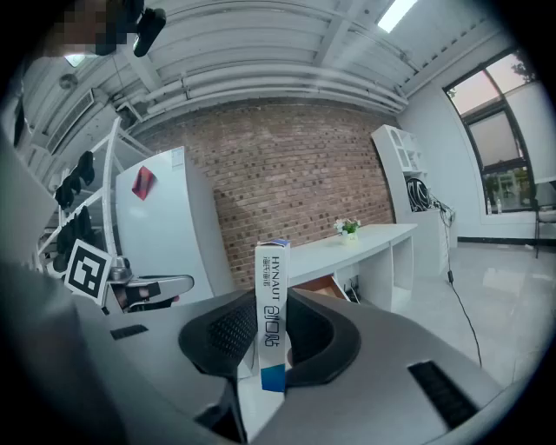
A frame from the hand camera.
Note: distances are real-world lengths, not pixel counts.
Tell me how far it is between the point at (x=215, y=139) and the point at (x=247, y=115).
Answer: Approximately 0.45 m.
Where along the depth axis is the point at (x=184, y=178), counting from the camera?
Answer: Approximately 0.54 m.
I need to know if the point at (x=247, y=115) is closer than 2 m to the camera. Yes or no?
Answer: Yes.
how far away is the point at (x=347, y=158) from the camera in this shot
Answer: Approximately 1.34 m.
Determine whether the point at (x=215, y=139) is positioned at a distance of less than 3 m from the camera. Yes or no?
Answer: Yes.
